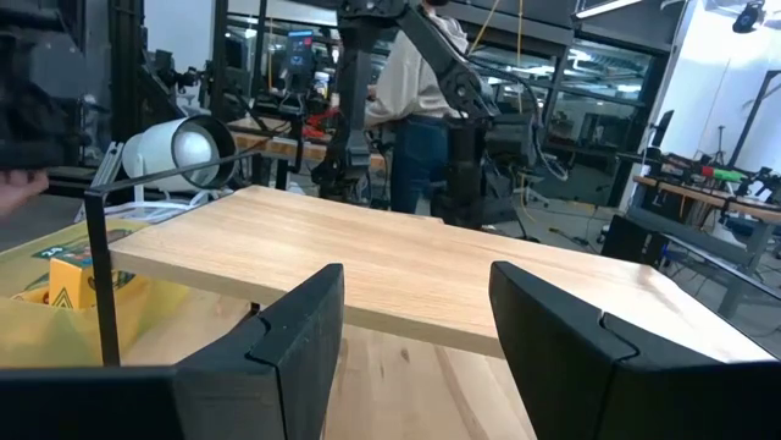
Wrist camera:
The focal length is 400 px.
The gap between the jaw tips and the wooden board at (248, 245) is about nineteen centimetres.
